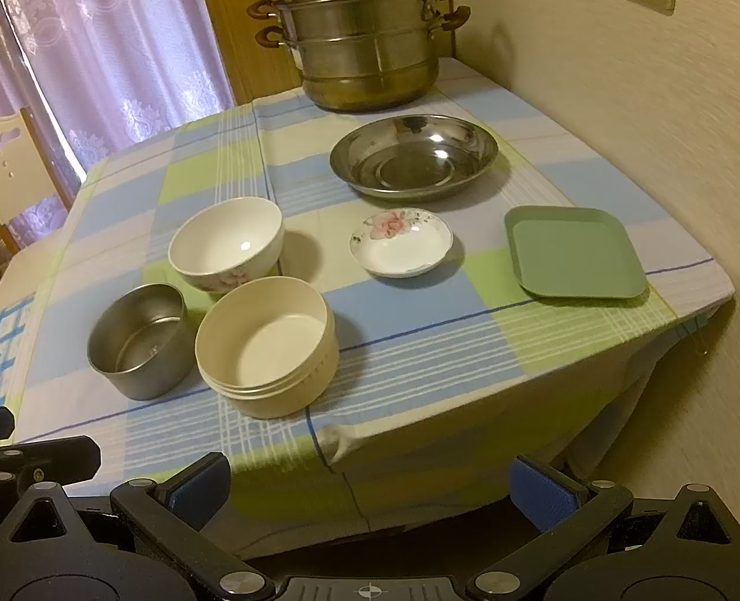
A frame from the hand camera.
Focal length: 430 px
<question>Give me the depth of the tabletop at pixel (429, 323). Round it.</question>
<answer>Relative to the camera, the tabletop at pixel (429, 323) sits at a depth of 38 cm.</answer>
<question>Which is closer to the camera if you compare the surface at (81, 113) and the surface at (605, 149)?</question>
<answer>Between the surface at (605, 149) and the surface at (81, 113), the nearer to the camera turns out to be the surface at (605, 149).</answer>
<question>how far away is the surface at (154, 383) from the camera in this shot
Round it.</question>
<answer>From where the picture was taken, the surface at (154, 383) is about 36 cm away.</answer>
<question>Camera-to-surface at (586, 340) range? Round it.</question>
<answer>Relative to the camera, the surface at (586, 340) sits at a depth of 35 cm.</answer>
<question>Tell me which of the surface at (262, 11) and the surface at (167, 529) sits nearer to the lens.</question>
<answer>Looking at the surface at (262, 11) and the surface at (167, 529), the camera sits closer to the surface at (167, 529).</answer>
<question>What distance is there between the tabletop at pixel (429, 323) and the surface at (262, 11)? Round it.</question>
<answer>Straight-line distance, the tabletop at pixel (429, 323) to the surface at (262, 11): 69 cm.</answer>
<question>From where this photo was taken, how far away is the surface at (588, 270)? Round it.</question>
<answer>The camera sees the surface at (588, 270) at a depth of 40 cm.</answer>
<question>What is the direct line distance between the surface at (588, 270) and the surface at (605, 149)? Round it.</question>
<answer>In the real scene, the surface at (588, 270) and the surface at (605, 149) are separated by 28 cm, point to point.</answer>
